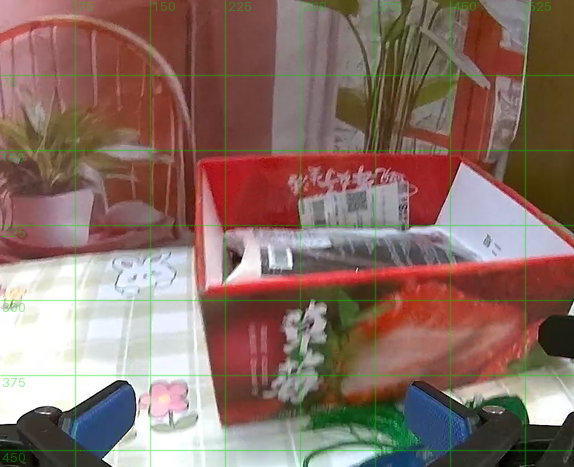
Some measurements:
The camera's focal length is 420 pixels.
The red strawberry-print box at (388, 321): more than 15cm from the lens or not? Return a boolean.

true

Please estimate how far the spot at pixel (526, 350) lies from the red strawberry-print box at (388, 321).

around 16.0cm

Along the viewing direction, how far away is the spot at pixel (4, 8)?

around 41.1cm

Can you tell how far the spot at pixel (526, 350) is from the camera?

around 31.1cm

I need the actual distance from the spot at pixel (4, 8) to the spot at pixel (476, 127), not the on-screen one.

around 71.5cm

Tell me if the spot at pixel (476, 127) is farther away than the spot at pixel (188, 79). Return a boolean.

true

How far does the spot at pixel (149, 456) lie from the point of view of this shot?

around 25.7cm

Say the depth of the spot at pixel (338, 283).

around 23.7cm

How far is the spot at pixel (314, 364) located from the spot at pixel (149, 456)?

around 13.8cm

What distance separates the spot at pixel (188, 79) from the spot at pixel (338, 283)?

around 38.7cm

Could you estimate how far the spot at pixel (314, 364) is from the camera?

around 26.5cm

